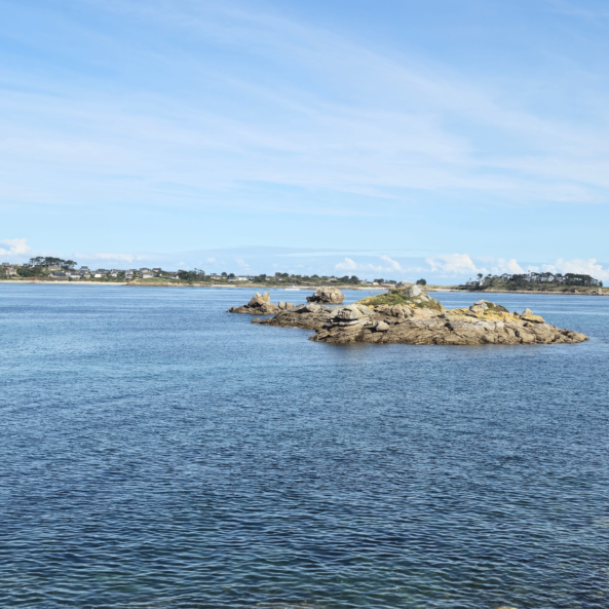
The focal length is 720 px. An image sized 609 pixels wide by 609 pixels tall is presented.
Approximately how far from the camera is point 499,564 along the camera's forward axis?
1227 inches

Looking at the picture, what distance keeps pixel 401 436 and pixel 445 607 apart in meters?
29.3

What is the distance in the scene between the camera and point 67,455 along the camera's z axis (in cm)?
4937

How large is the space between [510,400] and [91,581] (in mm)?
53408

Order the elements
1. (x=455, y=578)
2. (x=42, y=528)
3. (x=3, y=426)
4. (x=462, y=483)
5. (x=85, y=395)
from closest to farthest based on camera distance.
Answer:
(x=455, y=578), (x=42, y=528), (x=462, y=483), (x=3, y=426), (x=85, y=395)

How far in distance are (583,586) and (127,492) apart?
24.9 meters

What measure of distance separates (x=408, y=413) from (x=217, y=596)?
40.7 meters

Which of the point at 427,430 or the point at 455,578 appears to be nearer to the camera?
the point at 455,578

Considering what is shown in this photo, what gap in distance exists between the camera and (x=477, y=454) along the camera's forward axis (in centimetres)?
5030

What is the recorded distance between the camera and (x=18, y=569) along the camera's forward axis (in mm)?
30768

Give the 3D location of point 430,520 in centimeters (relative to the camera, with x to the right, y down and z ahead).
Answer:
(661, 1130, 3670)

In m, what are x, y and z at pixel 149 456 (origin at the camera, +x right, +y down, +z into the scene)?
(-10.41, 10.40, 49.10)

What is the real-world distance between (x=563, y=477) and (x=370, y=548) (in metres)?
17.7

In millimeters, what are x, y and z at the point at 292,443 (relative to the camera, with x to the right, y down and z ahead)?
(-851, 10519, 53722)

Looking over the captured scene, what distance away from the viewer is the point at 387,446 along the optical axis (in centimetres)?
5327

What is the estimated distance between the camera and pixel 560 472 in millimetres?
45371

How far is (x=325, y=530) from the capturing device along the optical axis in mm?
35288

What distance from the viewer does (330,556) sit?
32.1m

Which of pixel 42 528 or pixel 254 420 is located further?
pixel 254 420

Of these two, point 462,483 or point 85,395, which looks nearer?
point 462,483

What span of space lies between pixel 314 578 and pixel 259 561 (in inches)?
118

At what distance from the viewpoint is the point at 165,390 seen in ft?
249

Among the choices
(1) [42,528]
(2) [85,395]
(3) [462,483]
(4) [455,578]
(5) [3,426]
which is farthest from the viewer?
(2) [85,395]
